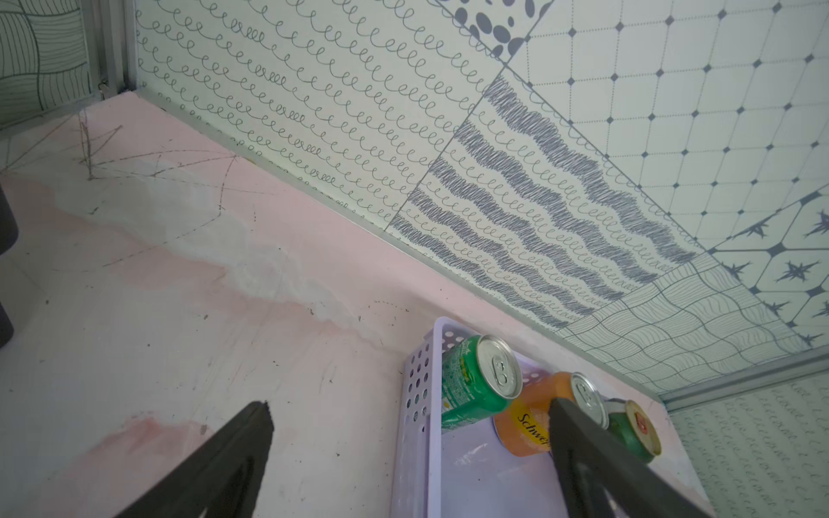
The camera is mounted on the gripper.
How far back from the lens is the green can at pixel column 476, row 385? Answer: around 9.8 in
Give me the depth of the basket at pixel column 417, row 394. Answer: around 11.4 in
Could you tell me the width of the green can at pixel column 476, row 385? Answer: around 2.9 in
